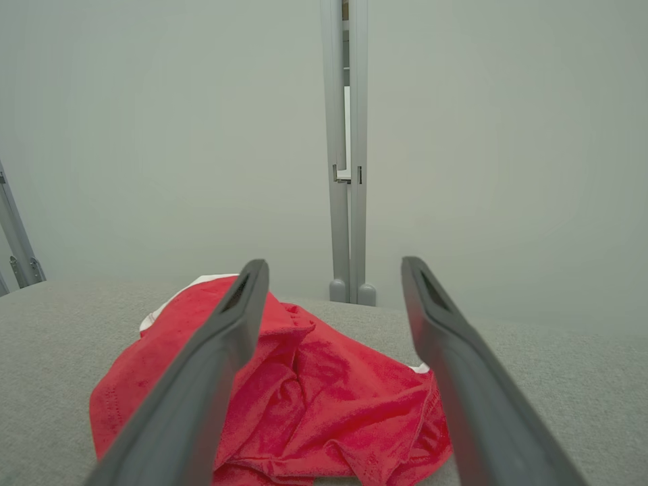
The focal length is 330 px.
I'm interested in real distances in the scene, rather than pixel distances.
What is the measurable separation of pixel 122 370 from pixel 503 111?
64.0 cm

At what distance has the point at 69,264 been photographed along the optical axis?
1021mm

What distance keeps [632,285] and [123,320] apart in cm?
84.9

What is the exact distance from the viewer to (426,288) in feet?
0.312

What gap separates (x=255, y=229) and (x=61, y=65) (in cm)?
61.4

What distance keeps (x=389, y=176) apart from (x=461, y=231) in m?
0.178

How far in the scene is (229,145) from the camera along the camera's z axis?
0.739m

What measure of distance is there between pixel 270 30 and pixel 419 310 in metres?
0.698

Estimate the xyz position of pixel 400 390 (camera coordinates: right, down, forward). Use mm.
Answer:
(62, 119, 269)

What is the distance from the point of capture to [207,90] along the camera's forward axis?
0.705m

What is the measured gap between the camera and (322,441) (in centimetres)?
23.0

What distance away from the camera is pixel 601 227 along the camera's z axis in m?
0.586

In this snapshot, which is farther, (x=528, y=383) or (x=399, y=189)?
(x=399, y=189)

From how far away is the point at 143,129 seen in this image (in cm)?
77.9

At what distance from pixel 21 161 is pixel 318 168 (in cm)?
88.3

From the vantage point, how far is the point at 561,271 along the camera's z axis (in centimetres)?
63.2

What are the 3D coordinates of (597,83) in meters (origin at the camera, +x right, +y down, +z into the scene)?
(0.436, -0.254, 0.515)

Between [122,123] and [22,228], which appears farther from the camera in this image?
[22,228]

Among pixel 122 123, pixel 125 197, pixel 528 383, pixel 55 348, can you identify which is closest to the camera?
pixel 528 383

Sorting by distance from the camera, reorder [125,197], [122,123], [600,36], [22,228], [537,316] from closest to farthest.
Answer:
[600,36]
[537,316]
[122,123]
[125,197]
[22,228]

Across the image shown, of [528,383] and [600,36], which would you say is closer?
[528,383]

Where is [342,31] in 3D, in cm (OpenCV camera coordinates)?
(3.5, -38.6, 60.2)

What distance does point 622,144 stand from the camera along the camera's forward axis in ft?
1.753
